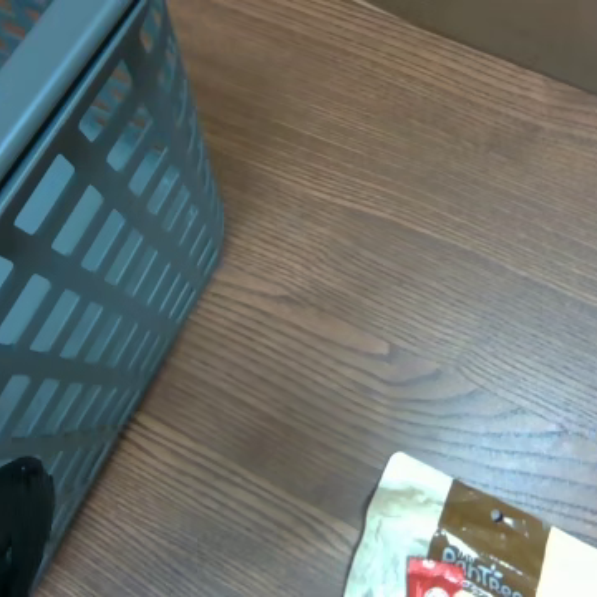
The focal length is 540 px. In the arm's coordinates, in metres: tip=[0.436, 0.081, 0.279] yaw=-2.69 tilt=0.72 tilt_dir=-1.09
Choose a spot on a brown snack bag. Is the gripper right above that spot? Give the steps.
Brown snack bag: at (438, 521)
Going straight down, the gripper lands at: (338, 458)
Offset right in the picture: about 0.065 m
Offset up in the picture: about -0.038 m
Picture right, in the arm's axes = (cos(yaw), sin(yaw)) = (cos(-2.69), sin(-2.69)) = (-0.900, -0.436)
Picture up, in the arm's axes = (-sin(yaw), cos(yaw)) = (0.436, -0.900)
Move = offset right * picture right + offset up * picture up = 0.065 * (-0.900, -0.436) + (-0.038) * (0.436, -0.900) = (-0.075, 0.006) m
Target = tip + move = (0.436, 0.081) + (-0.075, 0.006) = (0.361, 0.087) m
Length of the move = sqrt((-0.075)^2 + 0.006^2) = 0.075 m
Lined up (within 0.02 m)? 0.075 >= 0.02, so no
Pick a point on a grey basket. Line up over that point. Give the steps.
Grey basket: at (7, 297)
Going straight down, the gripper lands at: (338, 458)
Offset right in the picture: about -0.113 m
Offset up in the picture: about 0.056 m
Picture right, in the arm's axes = (cos(yaw), sin(yaw)) = (cos(-2.69), sin(-2.69)) = (-0.900, -0.436)
Picture up, in the arm's axes = (-sin(yaw), cos(yaw)) = (0.436, -0.900)
Move = offset right * picture right + offset up * picture up = -0.113 * (-0.900, -0.436) + 0.056 * (0.436, -0.900) = (0.126, -0.001) m
Target = tip + move = (0.436, 0.081) + (0.126, -0.001) = (0.562, 0.080) m
Length of the move = sqrt(0.126^2 + (-0.001)^2) = 0.126 m
Lined up already (within 0.02 m)? 0.126 >= 0.02, so no
